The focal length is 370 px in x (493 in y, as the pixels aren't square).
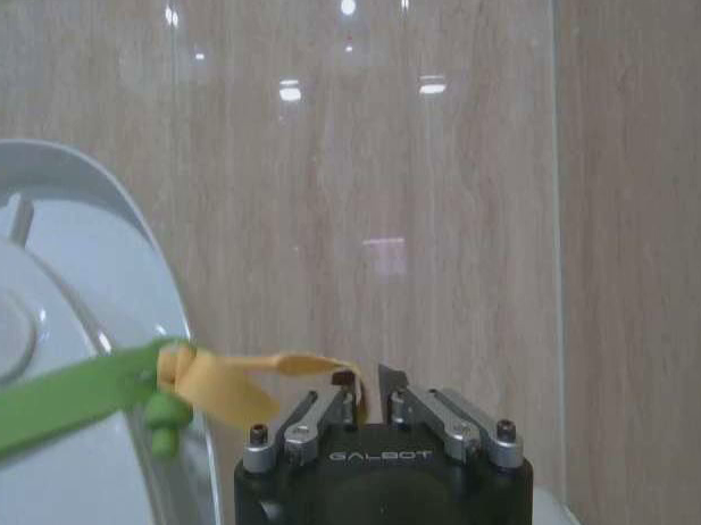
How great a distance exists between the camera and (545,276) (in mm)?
478

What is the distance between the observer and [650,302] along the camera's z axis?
0.33 m

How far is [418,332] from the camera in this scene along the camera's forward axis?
48.4 centimetres

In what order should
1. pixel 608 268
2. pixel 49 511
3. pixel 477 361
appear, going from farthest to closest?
pixel 477 361 → pixel 608 268 → pixel 49 511

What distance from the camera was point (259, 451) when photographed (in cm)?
12.1

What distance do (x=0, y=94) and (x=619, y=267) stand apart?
0.78 meters

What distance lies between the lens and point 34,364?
188mm

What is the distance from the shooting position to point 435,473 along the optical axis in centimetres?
12.4

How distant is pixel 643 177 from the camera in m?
0.33

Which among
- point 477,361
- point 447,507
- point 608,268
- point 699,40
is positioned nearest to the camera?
point 447,507

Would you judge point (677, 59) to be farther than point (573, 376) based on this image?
No

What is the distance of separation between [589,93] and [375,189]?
0.835ft

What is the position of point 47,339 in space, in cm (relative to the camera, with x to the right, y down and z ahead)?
(-15.6, 3.0, 19.0)

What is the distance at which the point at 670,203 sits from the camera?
11.95 inches

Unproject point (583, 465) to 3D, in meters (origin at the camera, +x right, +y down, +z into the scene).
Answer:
(0.275, 0.180, 0.425)

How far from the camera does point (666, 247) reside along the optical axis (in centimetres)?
30.9

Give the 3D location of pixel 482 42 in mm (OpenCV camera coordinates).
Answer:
(172, -214, 481)

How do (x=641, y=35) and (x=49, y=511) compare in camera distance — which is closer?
(x=49, y=511)

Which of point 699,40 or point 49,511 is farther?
point 699,40

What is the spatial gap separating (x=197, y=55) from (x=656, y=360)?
1.883 feet

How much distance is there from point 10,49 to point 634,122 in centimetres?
75.7

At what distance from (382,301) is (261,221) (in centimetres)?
17.7

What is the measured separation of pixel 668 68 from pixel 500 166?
0.19 metres
